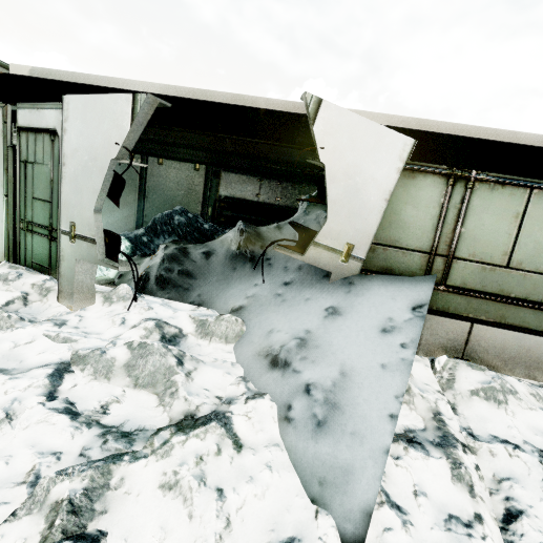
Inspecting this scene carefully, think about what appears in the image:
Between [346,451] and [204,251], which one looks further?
[204,251]

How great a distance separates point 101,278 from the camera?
675 cm

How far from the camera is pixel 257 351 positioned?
384cm

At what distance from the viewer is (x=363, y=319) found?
149 inches

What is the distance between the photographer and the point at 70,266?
445cm

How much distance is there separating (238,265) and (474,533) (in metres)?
4.58

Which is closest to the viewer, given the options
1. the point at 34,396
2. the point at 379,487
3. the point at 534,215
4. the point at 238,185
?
the point at 379,487

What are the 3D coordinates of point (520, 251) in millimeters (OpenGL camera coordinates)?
(3126, 239, -4096)

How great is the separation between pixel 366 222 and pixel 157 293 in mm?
3551

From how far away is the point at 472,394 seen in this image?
141 inches

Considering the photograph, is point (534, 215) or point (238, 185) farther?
point (238, 185)

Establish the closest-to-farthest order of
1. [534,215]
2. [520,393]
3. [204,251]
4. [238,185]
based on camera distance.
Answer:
[520,393] → [534,215] → [204,251] → [238,185]

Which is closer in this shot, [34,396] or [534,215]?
[34,396]

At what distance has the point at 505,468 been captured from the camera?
2.67 meters

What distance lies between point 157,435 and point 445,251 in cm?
389

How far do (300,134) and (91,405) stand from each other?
422 cm

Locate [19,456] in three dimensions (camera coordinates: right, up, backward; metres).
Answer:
(-1.74, -1.29, -2.32)

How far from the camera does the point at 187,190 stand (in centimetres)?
898

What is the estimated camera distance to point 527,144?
5.09 meters

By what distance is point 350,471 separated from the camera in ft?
7.65

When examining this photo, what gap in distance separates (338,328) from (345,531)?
2.07 meters

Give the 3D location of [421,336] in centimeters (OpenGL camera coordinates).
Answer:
(206, -90, -445)

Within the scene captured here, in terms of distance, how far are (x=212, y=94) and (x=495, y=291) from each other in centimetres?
536
